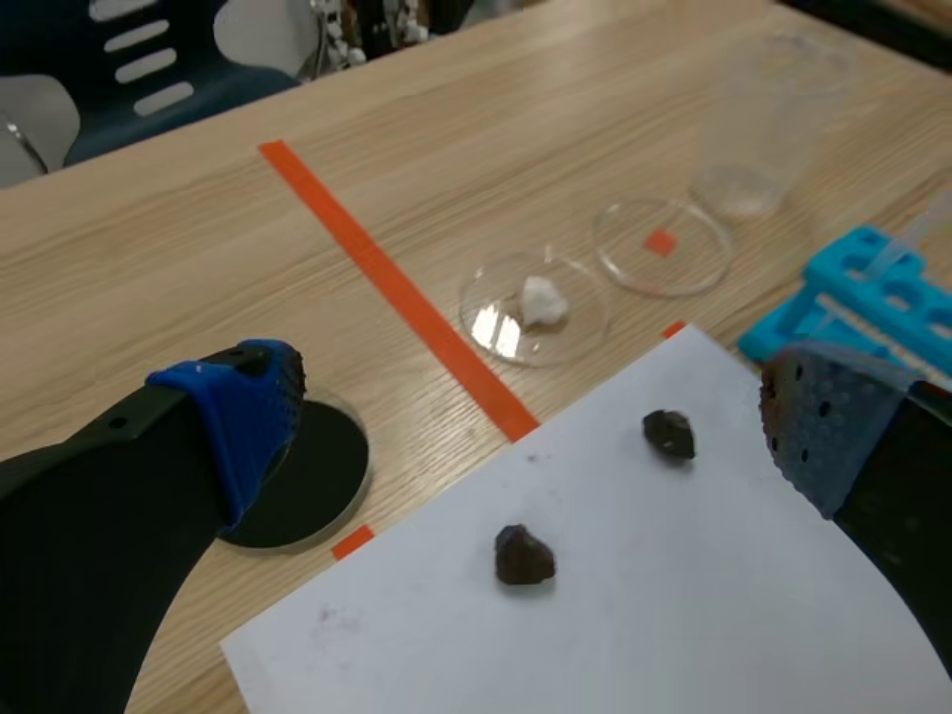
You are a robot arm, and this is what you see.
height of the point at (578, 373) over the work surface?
0 cm
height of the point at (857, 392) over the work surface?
20 cm
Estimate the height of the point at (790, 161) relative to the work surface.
4 cm
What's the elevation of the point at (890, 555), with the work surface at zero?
19 cm
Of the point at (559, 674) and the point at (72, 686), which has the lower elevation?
the point at (559, 674)
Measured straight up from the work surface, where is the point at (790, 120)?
7 cm
